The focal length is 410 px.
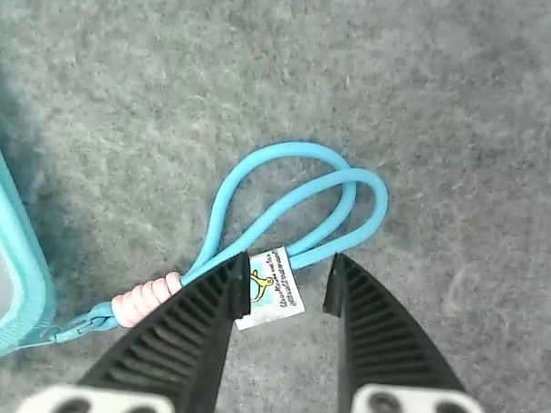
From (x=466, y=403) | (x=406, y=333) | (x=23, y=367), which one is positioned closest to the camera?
(x=466, y=403)

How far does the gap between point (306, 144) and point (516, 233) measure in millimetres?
102

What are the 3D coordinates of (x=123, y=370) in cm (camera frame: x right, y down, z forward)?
(-3.0, 3.3, 8.3)

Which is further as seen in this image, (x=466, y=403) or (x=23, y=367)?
(x=23, y=367)

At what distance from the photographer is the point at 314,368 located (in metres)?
0.186

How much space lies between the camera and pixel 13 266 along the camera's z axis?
159 mm

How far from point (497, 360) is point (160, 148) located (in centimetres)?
17.9

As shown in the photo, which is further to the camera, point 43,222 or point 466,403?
point 43,222

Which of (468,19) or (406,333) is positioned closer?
(406,333)

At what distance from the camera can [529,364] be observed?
185 millimetres

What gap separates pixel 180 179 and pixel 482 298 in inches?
5.71

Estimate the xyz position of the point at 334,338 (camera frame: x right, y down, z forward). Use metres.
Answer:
(0.027, 0.060, 0.185)

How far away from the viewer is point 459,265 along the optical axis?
18.2 cm

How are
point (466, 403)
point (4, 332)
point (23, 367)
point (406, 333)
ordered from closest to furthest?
point (466, 403) < point (406, 333) < point (4, 332) < point (23, 367)

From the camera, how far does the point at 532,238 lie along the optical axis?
0.594ft

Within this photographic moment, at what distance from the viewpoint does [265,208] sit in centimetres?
18.1

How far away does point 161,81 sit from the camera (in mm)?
179

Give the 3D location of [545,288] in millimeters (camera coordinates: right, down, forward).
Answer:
(122, 37, 182)

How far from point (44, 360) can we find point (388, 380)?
0.552 ft

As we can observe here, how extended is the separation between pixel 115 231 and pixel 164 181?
0.031 m

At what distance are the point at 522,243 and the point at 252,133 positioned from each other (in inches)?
5.12

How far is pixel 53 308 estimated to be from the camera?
0.170m

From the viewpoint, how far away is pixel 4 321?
0.529 ft
